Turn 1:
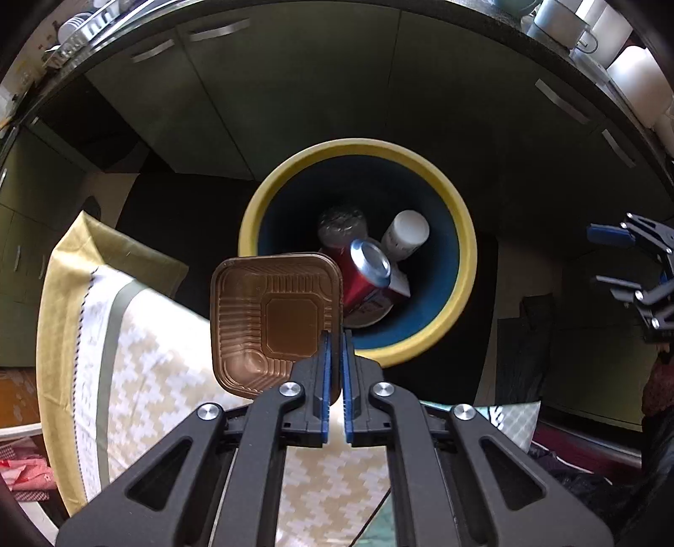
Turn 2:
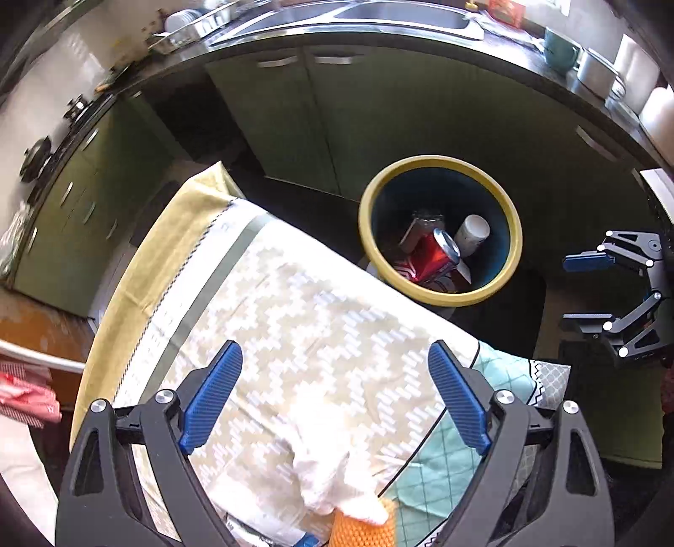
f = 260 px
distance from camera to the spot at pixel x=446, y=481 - 172 millimeters
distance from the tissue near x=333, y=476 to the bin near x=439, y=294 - 224 millimeters
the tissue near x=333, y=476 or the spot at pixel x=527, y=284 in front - the tissue near x=333, y=476
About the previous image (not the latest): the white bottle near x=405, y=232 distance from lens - 291 millimeters
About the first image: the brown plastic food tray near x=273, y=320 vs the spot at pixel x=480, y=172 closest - the brown plastic food tray near x=273, y=320
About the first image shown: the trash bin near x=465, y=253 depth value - 233 millimeters
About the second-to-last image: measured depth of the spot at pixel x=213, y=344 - 121 millimeters
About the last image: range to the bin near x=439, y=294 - 282 millimeters
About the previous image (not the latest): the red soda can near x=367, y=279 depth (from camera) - 269 millimeters
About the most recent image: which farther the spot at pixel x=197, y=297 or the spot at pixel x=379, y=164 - the spot at pixel x=379, y=164
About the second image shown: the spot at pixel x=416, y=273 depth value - 377 millimeters
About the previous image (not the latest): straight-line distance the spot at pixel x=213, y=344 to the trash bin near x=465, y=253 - 230 millimeters
